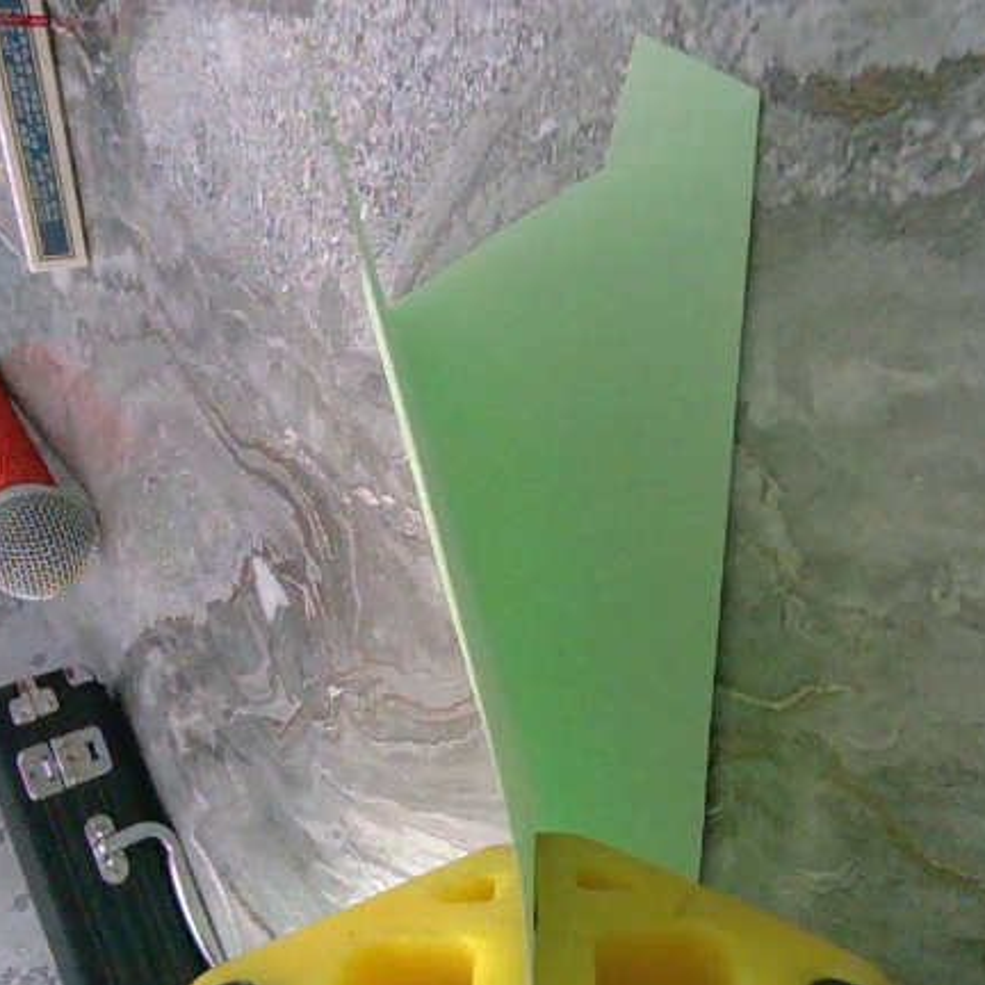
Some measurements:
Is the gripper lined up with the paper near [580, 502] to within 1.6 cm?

No.

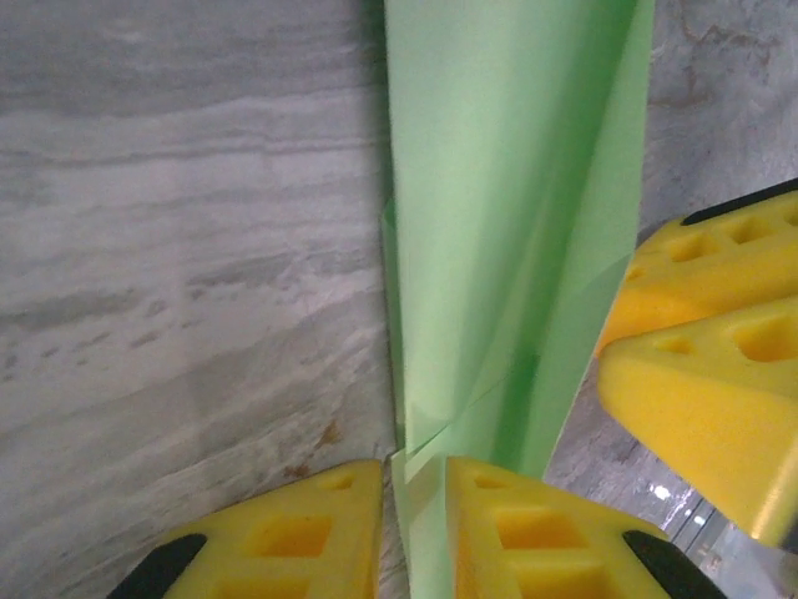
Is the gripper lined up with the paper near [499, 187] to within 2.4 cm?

No.

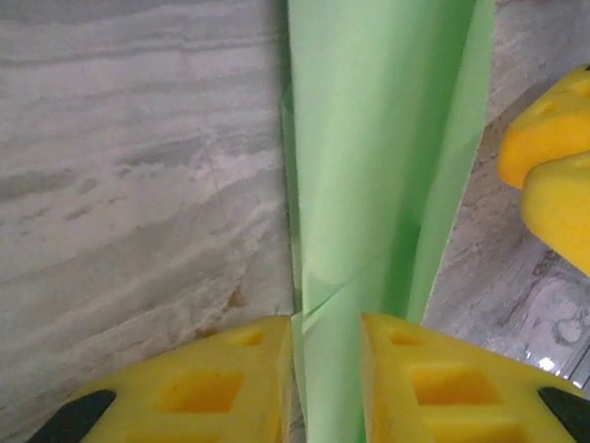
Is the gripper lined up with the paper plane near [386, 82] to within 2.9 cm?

No.

